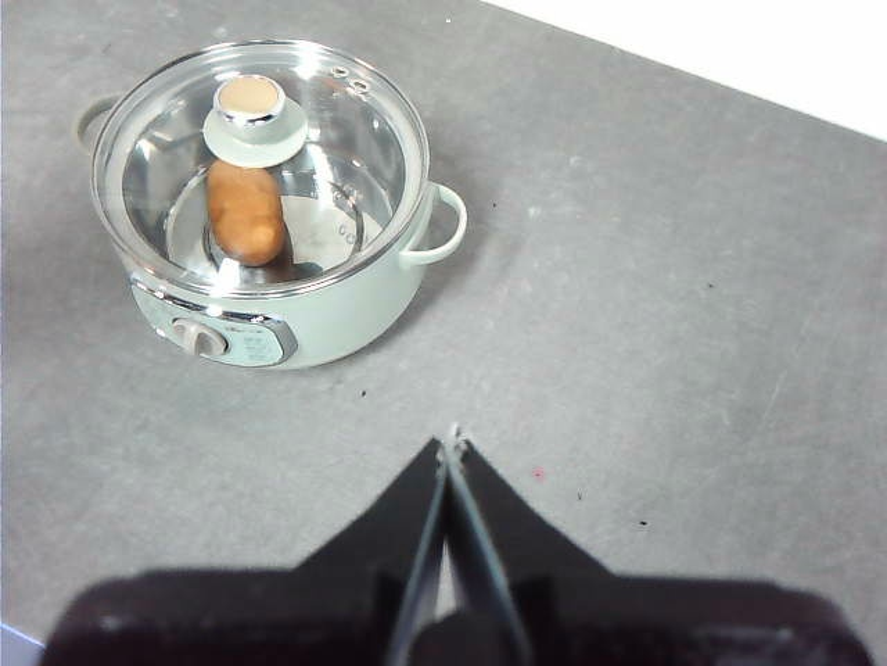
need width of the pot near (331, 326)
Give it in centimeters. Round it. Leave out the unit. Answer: 24
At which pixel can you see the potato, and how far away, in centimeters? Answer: (246, 210), 46 cm
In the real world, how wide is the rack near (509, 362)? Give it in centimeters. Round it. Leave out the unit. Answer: Not in this picture.
